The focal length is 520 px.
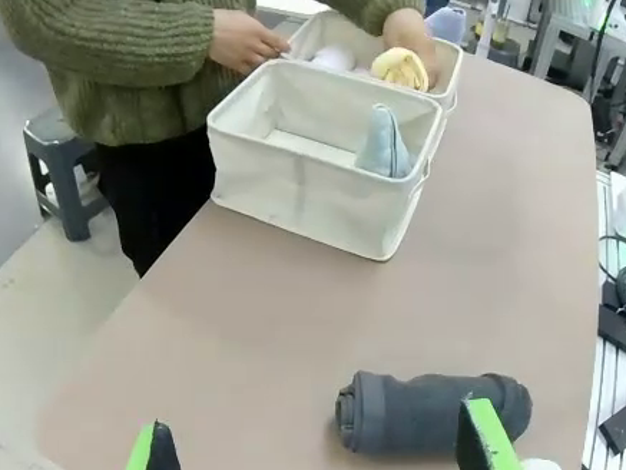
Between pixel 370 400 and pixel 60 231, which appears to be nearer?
pixel 370 400

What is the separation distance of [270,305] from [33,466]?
1.098 m

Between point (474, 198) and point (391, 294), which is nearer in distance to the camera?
point (391, 294)

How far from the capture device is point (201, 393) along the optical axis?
543 millimetres

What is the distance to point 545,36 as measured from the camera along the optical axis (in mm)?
2274

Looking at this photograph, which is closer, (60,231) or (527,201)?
(527,201)

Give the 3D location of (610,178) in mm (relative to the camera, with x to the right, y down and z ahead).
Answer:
(757, -154, 1167)

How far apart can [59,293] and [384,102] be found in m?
1.379

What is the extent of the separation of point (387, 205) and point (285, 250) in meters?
0.155

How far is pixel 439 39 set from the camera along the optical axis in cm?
89.7

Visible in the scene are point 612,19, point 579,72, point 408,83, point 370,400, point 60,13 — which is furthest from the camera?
point 579,72

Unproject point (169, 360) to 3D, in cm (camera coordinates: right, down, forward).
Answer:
(-16.3, 14.3, 56.7)

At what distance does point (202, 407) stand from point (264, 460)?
90 millimetres

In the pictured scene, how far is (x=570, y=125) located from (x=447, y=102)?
1.473 feet

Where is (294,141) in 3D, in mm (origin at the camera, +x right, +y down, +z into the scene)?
(-30, -158, 867)

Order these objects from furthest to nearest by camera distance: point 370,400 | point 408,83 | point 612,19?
point 612,19 → point 408,83 → point 370,400

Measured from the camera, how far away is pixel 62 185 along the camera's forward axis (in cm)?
169.8

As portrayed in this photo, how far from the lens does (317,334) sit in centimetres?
61.4

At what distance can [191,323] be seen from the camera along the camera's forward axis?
0.605m

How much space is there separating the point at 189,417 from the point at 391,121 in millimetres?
404

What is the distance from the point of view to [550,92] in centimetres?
112.4

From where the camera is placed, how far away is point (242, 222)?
72.5 cm

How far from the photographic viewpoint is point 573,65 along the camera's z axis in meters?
2.875
